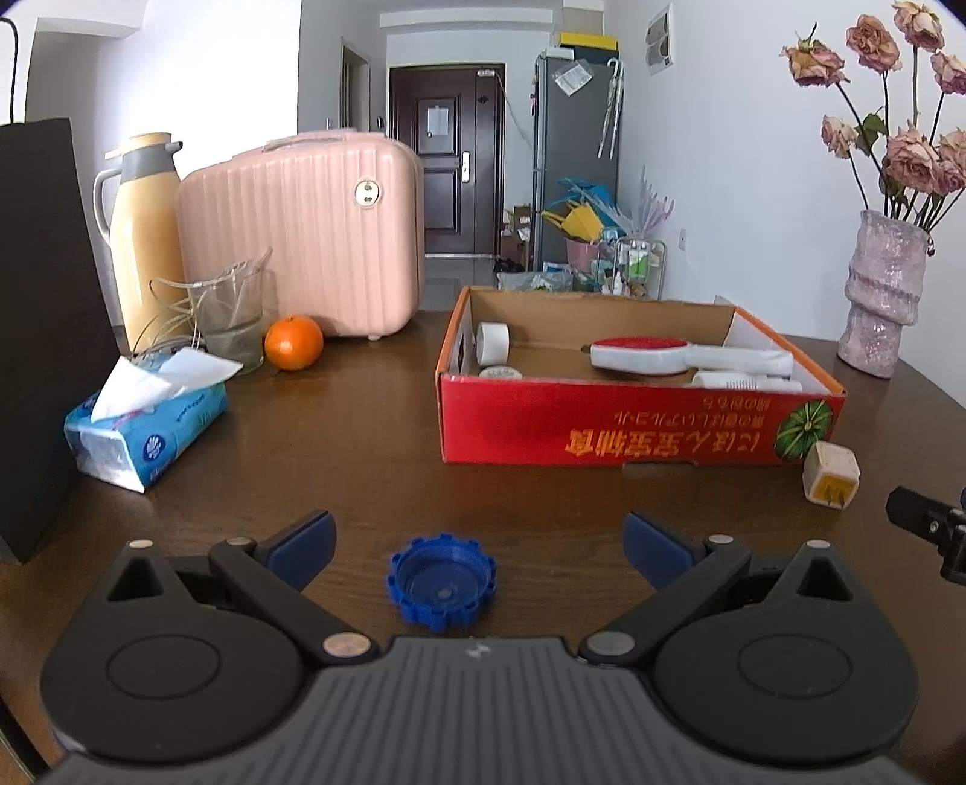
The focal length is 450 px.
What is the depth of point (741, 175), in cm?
118.4
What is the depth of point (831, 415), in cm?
28.6
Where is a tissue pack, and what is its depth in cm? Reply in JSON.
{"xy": [128, 451], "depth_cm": 25.4}
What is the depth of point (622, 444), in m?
0.308
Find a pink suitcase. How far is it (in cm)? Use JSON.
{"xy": [333, 203], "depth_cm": 43.4}
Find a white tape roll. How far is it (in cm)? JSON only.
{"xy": [491, 336], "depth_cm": 43.6}
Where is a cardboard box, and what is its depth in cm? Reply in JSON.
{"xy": [572, 412], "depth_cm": 29.5}
